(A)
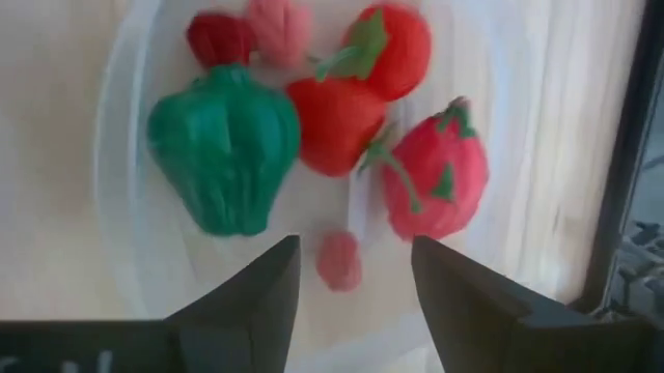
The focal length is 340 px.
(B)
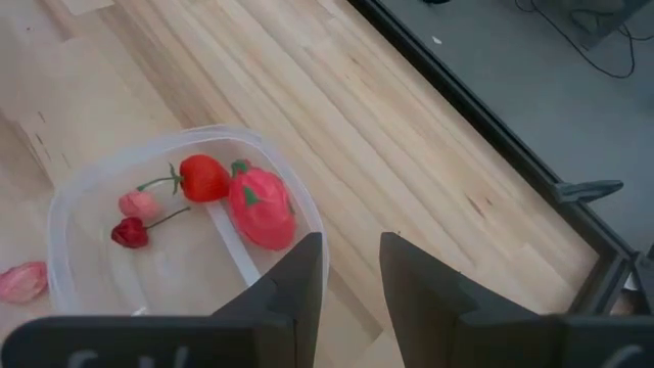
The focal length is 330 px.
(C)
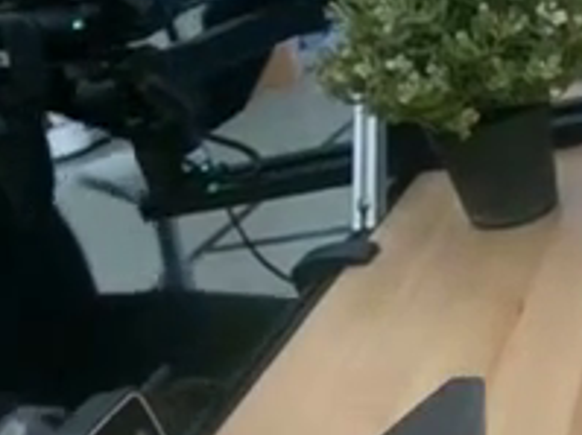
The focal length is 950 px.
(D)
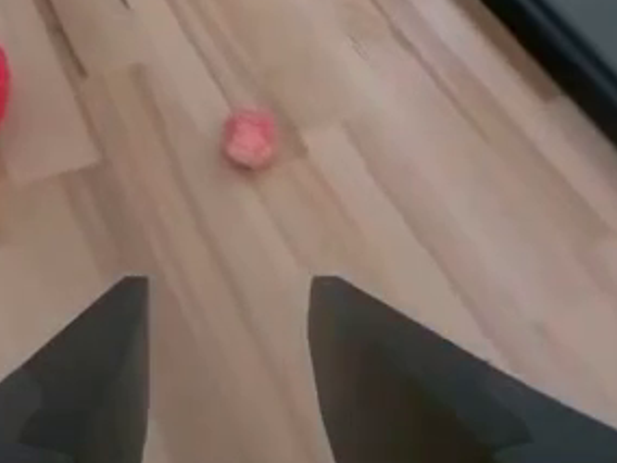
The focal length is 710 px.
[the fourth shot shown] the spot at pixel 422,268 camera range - 33.1 cm
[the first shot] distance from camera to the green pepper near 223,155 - 10.3 cm
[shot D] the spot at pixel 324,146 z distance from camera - 35.2 cm
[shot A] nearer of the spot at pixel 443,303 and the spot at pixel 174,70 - The spot at pixel 443,303
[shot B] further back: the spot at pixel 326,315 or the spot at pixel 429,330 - The spot at pixel 326,315
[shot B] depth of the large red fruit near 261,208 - 24.4 cm
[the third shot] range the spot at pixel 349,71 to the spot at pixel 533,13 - 11.9 cm
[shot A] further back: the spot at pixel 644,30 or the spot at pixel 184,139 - The spot at pixel 644,30
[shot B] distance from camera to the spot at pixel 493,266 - 33.1 cm
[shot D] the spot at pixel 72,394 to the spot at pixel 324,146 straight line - 29.3 cm
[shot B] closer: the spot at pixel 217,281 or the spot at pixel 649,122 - The spot at pixel 217,281
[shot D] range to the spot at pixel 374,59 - 39.1 cm
